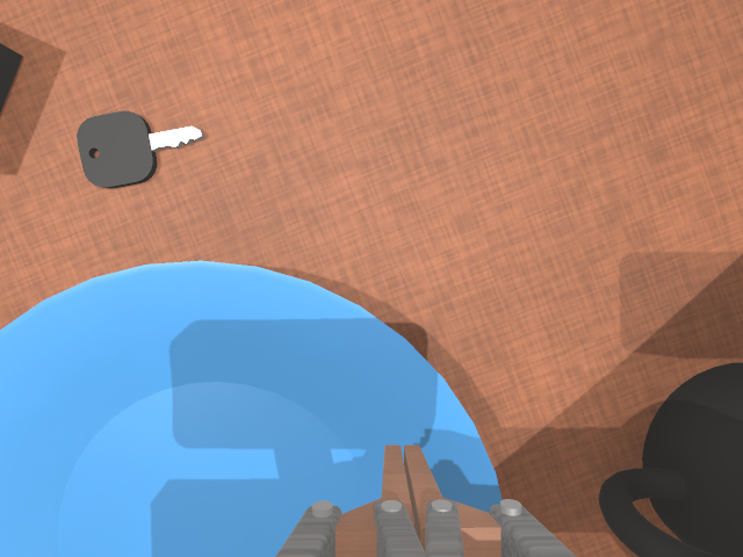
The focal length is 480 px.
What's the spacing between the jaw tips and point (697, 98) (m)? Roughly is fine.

I estimate 0.18 m.

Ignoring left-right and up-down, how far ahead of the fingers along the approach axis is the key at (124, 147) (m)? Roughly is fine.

I'd say 0.04 m.

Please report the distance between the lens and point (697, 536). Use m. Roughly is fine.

Depth: 0.16 m.

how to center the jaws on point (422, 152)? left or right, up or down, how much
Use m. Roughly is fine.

Needs 0.01 m to the right and 0.11 m up to point at point (422, 152).

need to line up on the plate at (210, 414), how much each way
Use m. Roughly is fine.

The offset is 0.07 m to the left and 0.00 m up.

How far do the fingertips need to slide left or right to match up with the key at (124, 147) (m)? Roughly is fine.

Something like 0.10 m to the left.

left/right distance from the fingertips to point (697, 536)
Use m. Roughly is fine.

Close to 0.10 m to the right.

